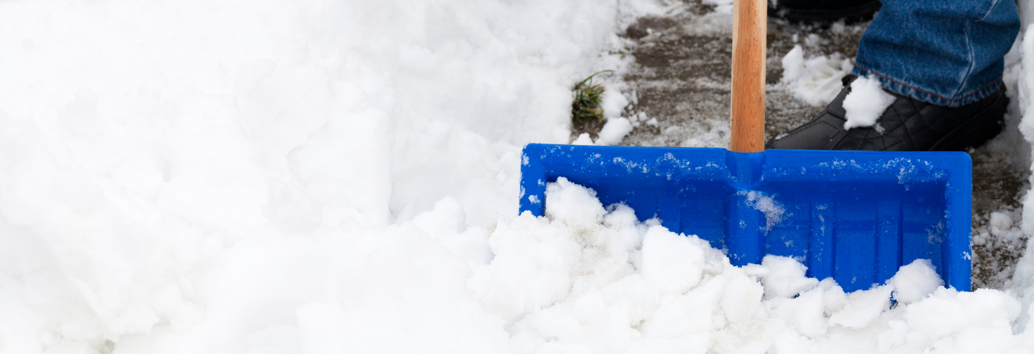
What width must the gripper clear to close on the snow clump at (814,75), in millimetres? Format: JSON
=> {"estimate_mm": 60}
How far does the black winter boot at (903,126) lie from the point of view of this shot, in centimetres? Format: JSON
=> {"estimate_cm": 74.9}
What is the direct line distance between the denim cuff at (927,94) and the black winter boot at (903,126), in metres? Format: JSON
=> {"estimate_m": 0.040}
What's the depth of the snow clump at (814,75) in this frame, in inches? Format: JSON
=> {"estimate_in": 34.3}
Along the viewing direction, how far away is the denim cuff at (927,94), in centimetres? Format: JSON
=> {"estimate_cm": 73.6}
